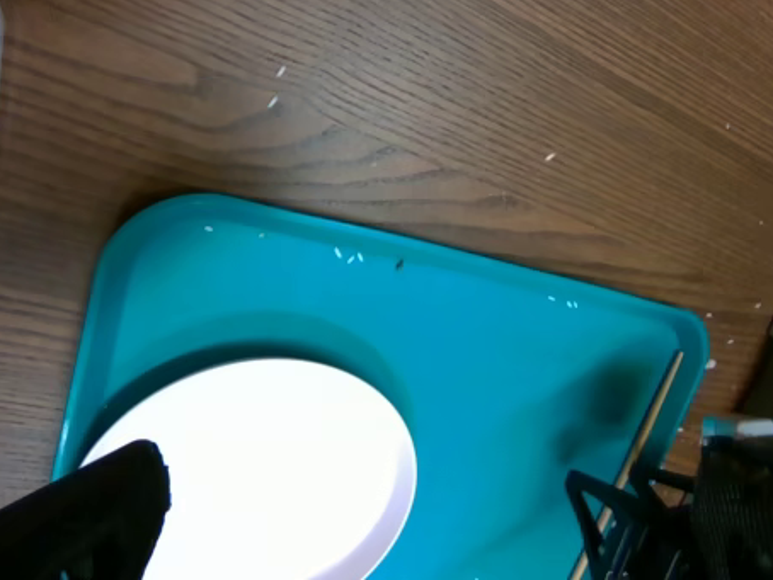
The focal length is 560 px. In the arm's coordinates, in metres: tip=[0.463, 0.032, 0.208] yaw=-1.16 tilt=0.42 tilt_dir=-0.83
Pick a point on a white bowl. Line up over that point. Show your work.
White bowl: pixel (281, 437)
Where the gripper would land: (270, 222)
Offset right in the picture ≈ -0.005 m
Offset up in the picture ≈ -0.121 m
Picture right, in the arm's axes = (cos(yaw), sin(yaw)) = (cos(-1.16), sin(-1.16)) = (0.399, -0.917)
Picture up, in the arm's axes = (-sin(yaw), cos(yaw)) = (0.917, 0.399)
Move = offset right * picture right + offset up * picture up = -0.005 * (0.399, -0.917) + (-0.121) * (0.917, 0.399) = (-0.113, -0.044) m
New position = tip + move = (0.463, 0.032) + (-0.113, -0.044) = (0.350, -0.012) m
Length of the move = sqrt((-0.113)^2 + (-0.044)^2) = 0.121 m
Lined up before moving (within 0.02 m)? 0.121 >= 0.02, so no
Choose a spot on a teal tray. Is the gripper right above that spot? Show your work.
Teal tray: pixel (516, 356)
Where the gripper would land: (270, 222)
Offset right in the picture ≈ 0.149 m
Offset up in the picture ≈ -0.103 m
Picture right, in the arm's axes = (cos(yaw), sin(yaw)) = (cos(-1.16), sin(-1.16)) = (0.399, -0.917)
Picture up, in the arm's axes = (-sin(yaw), cos(yaw)) = (0.917, 0.399)
Move = offset right * picture right + offset up * picture up = 0.149 * (0.399, -0.917) + (-0.103) * (0.917, 0.399) = (-0.035, -0.178) m
New position = tip + move = (0.463, 0.032) + (-0.035, -0.178) = (0.428, -0.146) m
Length of the move = sqrt((-0.035)^2 + (-0.178)^2) = 0.181 m
Lined up (within 0.02 m)? 0.181 >= 0.02, so no
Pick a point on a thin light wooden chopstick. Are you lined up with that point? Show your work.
Thin light wooden chopstick: pixel (675, 364)
Where the gripper would land: (270, 222)
Offset right in the picture ≈ 0.290 m
Offset up in the picture ≈ -0.136 m
Picture right, in the arm's axes = (cos(yaw), sin(yaw)) = (cos(-1.16), sin(-1.16)) = (0.399, -0.917)
Picture up, in the arm's axes = (-sin(yaw), cos(yaw)) = (0.917, 0.399)
Move = offset right * picture right + offset up * picture up = 0.290 * (0.399, -0.917) + (-0.136) * (0.917, 0.399) = (-0.009, -0.320) m
New position = tip + move = (0.463, 0.032) + (-0.009, -0.320) = (0.454, -0.288) m
Length of the move = sqrt((-0.009)^2 + (-0.320)^2) = 0.320 m
Lined up (within 0.02 m)? 0.320 >= 0.02, so no
